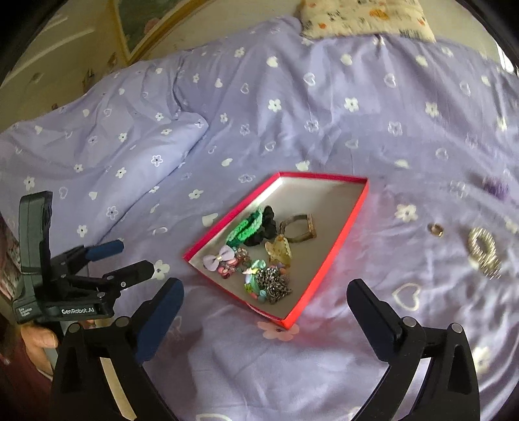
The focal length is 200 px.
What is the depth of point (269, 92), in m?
0.536
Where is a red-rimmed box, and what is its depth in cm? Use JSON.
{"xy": [334, 198], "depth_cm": 34.4}
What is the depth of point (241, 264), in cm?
29.1
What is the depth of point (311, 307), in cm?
20.3
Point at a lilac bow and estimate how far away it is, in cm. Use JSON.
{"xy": [226, 255], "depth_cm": 28.5}
